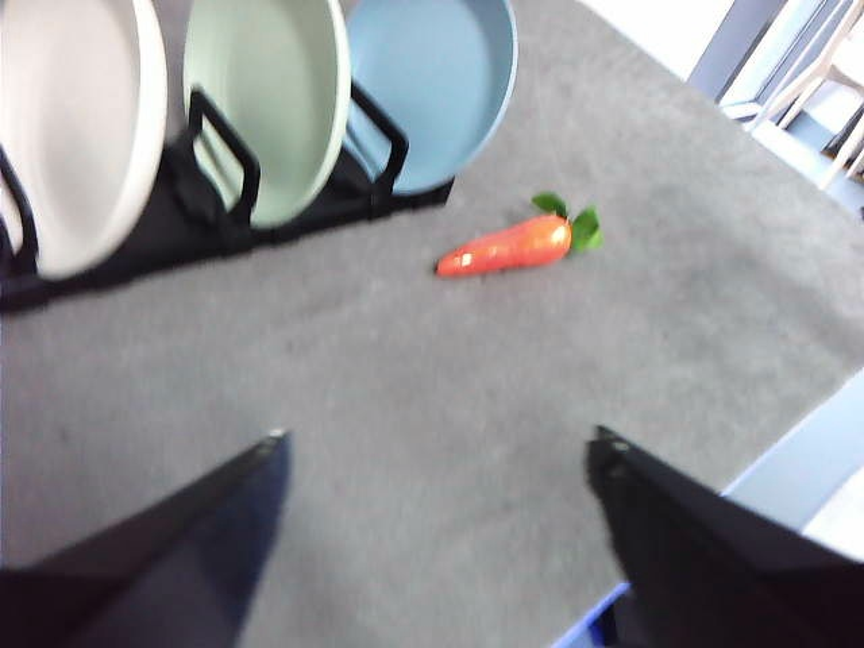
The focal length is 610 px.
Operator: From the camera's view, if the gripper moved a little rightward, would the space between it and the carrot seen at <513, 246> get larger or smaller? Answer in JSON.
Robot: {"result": "smaller"}
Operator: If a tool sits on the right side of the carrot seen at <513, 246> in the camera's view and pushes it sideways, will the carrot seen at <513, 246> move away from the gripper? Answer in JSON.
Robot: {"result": "no"}
